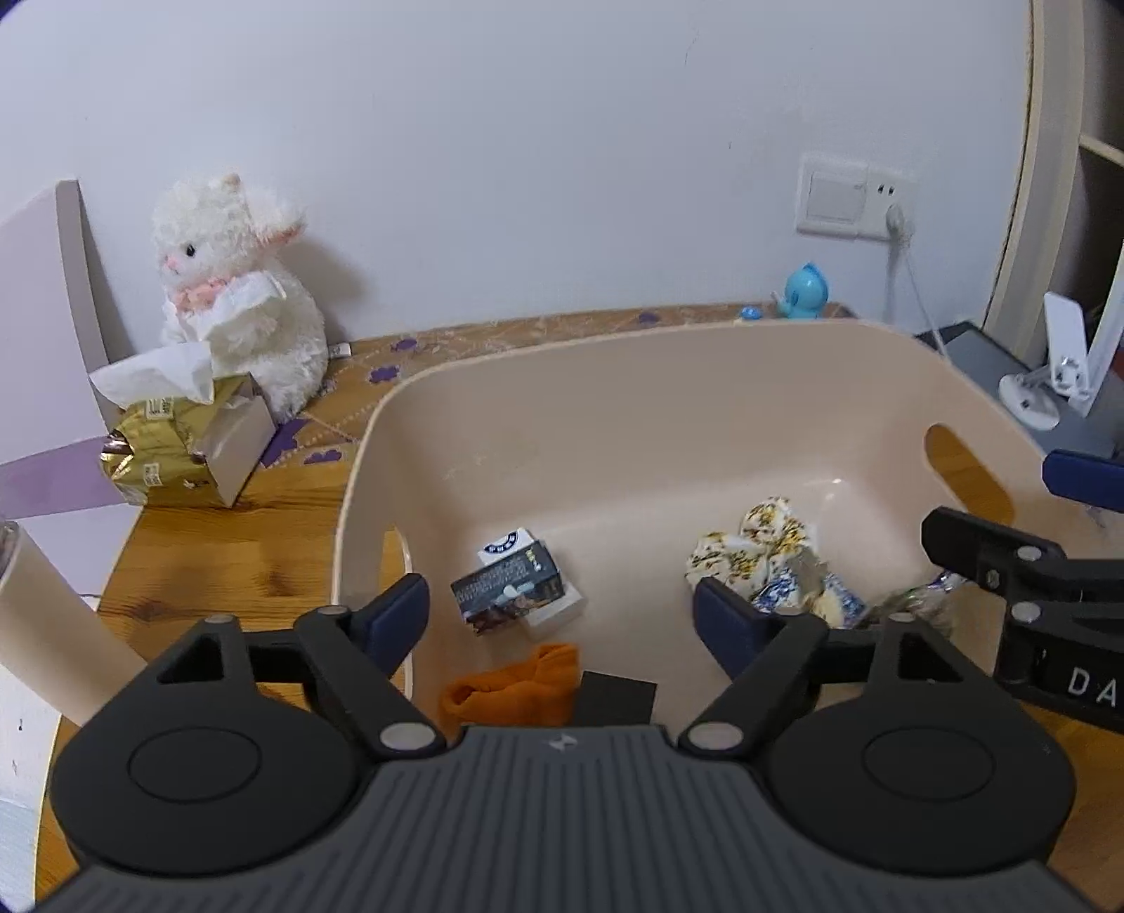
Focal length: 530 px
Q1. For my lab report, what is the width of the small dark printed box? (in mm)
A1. 29 millimetres

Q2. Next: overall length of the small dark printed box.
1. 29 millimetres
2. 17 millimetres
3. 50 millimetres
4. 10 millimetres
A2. 3.

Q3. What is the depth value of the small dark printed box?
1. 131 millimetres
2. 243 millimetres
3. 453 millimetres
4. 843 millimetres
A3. 2.

